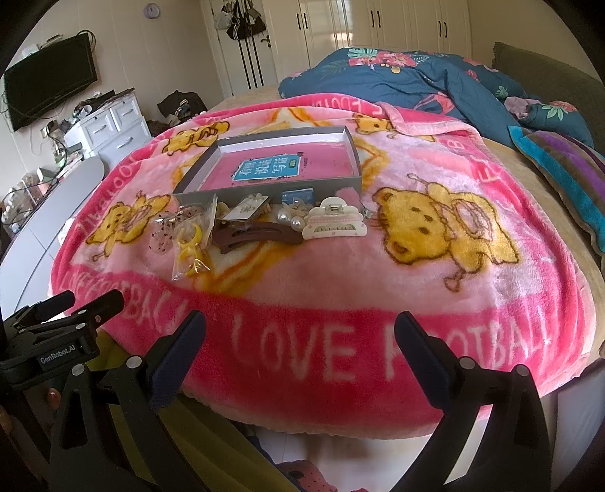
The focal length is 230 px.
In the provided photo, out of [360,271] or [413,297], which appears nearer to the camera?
[413,297]

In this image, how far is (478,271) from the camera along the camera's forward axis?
207 millimetres

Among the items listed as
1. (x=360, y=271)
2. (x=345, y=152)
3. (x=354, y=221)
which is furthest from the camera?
(x=345, y=152)

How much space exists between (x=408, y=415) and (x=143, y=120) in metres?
1.954

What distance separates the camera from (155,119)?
167.9 cm

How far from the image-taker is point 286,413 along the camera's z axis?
15.9 cm

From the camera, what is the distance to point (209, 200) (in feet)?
1.116

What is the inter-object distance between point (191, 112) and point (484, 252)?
239.9 cm

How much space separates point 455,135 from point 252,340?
0.631 meters

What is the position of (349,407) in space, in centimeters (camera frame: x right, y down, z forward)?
(3.9, 12.9, 15.4)

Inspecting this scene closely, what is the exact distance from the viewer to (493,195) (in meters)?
0.292

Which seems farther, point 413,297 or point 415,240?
point 415,240

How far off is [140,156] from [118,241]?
385 millimetres

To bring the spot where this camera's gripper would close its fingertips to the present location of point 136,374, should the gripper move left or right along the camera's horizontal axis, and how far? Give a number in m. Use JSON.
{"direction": "left", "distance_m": 0.057}

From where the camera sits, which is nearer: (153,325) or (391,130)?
(153,325)

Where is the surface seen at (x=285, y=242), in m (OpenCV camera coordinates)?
(-0.018, -0.008, 0.269)

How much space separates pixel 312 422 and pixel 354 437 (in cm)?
4.0

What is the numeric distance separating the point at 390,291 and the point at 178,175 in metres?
0.493

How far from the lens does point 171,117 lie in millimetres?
1633

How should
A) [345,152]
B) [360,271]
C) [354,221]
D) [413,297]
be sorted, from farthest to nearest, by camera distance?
[345,152], [354,221], [360,271], [413,297]

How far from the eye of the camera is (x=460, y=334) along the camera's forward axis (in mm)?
172

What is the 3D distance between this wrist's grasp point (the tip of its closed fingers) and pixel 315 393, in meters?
0.092

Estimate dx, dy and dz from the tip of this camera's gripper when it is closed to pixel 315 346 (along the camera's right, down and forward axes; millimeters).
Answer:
(11, 48, 60)

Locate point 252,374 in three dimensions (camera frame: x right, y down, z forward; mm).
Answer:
(-43, 111, 183)

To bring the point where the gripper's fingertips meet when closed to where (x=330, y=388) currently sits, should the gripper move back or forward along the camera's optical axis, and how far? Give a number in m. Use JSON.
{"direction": "forward", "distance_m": 0.037}

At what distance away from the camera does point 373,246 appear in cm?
25.5

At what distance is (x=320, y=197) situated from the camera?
0.320 m
